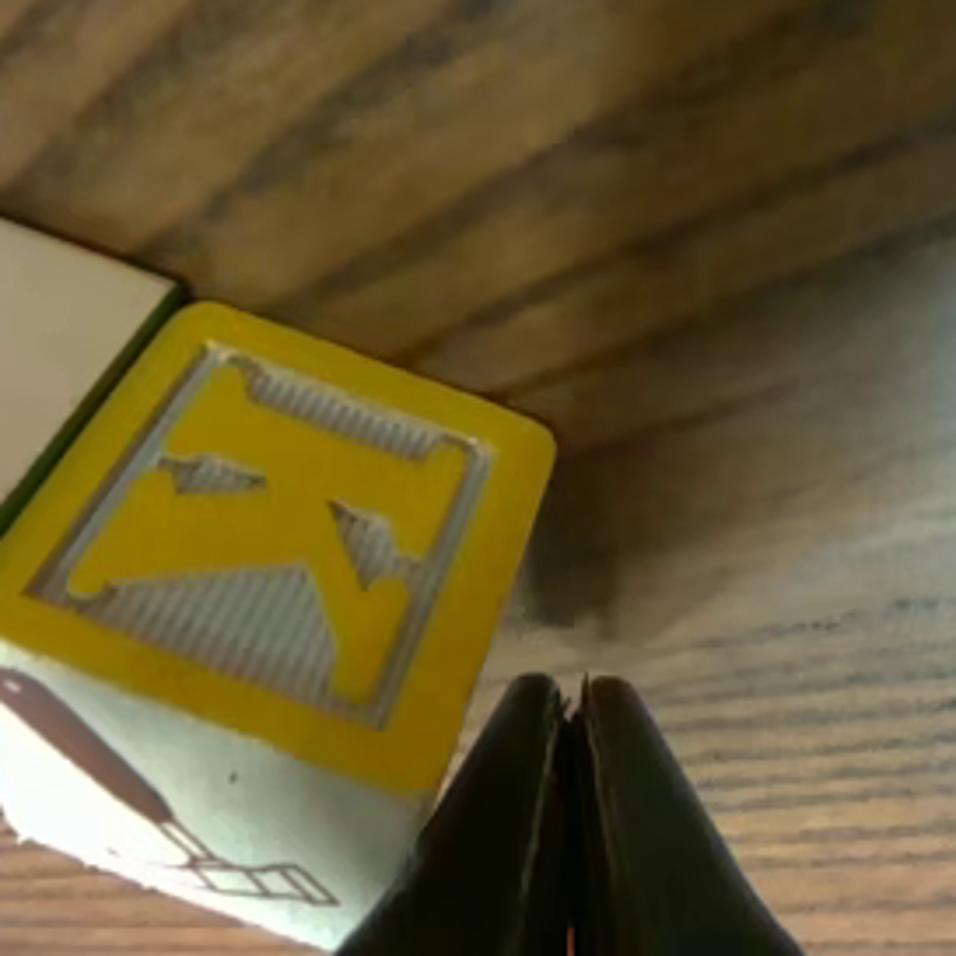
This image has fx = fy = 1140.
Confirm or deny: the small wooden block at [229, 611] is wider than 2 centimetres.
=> Yes.
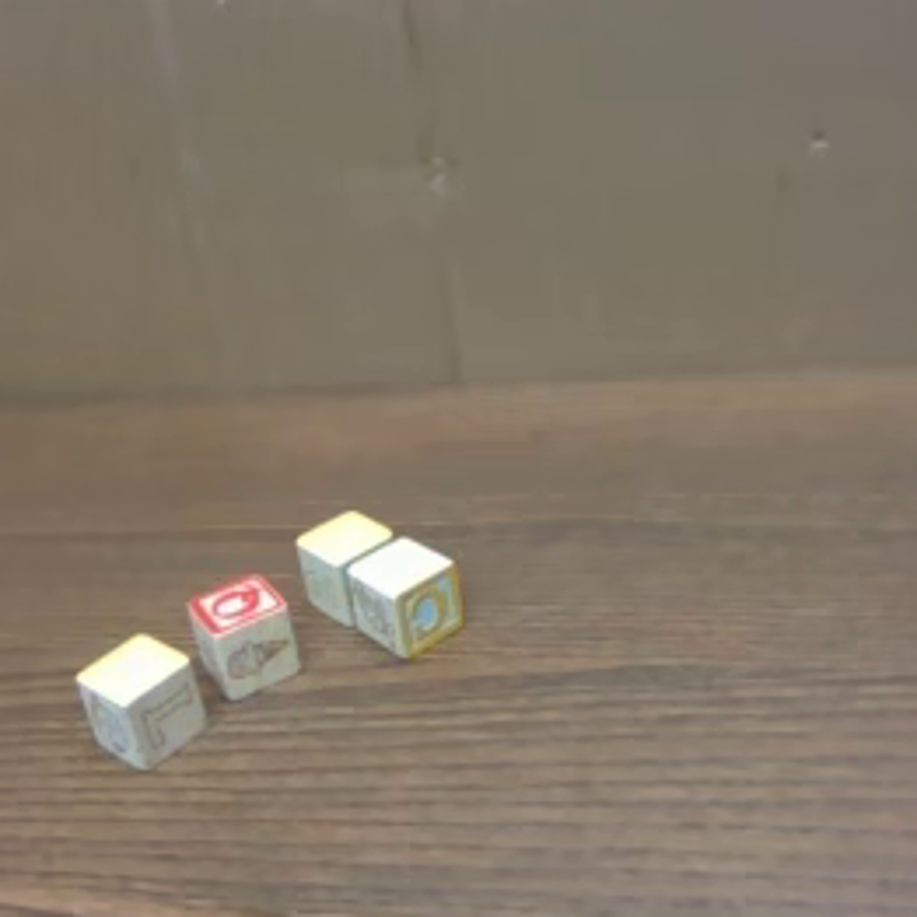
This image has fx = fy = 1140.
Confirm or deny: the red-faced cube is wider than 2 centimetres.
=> Yes.
